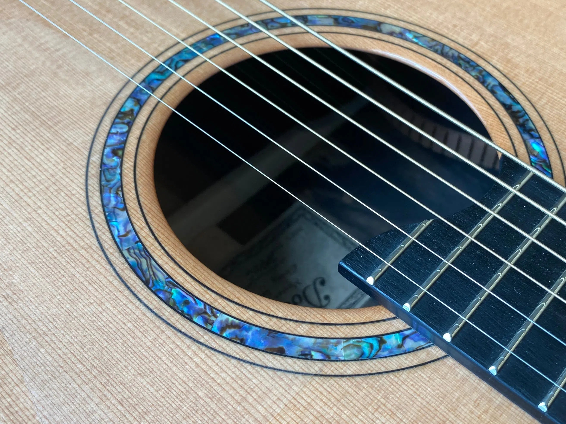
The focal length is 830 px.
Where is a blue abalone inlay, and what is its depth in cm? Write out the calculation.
Pixel: (215, 314)
Edge pixels: (131, 266), (504, 88)
Apparent size = sqrt((504 - 131)^2 + (266 - 88)^2) = 413 px
Real size ≈ 10.6 cm
Depth = focal length * real size / apparent size = 830 * 10.6 / 413 = 21.3 cm
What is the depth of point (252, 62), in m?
0.26
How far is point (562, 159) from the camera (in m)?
0.23
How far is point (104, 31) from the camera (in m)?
0.26
